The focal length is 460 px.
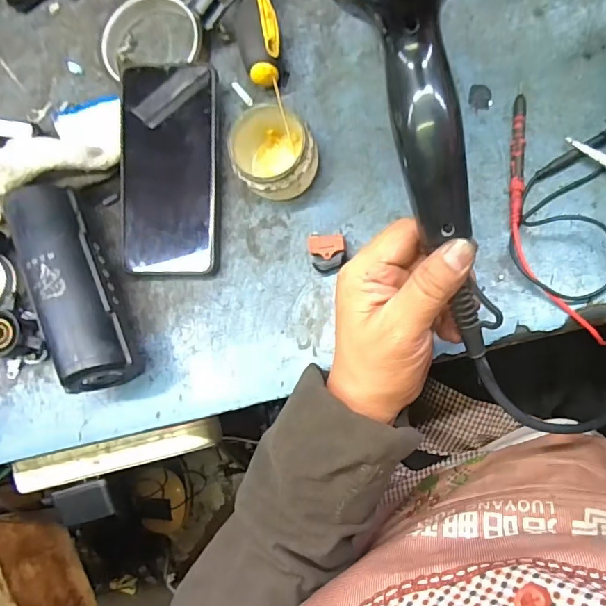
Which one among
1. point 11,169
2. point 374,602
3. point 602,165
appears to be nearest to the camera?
point 374,602

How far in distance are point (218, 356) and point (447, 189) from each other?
0.222 metres

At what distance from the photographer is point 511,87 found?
368 millimetres

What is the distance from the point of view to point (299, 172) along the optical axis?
367 mm

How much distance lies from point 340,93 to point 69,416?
34.2 centimetres

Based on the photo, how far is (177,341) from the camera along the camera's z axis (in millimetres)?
399

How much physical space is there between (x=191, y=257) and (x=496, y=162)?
0.248m

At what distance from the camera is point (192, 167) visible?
0.406 metres

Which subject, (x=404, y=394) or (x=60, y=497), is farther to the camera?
(x=60, y=497)

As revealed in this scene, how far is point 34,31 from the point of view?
20.11 inches

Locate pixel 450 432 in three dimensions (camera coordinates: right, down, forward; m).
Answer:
(0.155, 0.135, 0.449)

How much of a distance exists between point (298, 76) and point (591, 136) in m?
0.237

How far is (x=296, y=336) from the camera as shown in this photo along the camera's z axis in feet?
1.215

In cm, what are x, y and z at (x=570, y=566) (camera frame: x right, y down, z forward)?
(13.6, 13.4, 19.7)

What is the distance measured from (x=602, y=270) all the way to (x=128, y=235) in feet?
1.201

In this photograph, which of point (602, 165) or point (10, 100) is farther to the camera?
point (10, 100)

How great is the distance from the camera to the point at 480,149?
1.188 ft

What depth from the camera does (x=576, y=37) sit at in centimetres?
36.0

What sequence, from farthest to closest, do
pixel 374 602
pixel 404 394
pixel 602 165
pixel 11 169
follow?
pixel 11 169
pixel 602 165
pixel 404 394
pixel 374 602

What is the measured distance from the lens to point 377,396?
10.91 inches

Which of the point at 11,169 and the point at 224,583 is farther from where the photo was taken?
the point at 11,169

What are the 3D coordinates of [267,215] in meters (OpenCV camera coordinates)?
(-0.023, -0.066, 0.402)

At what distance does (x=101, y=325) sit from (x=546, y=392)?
0.394m
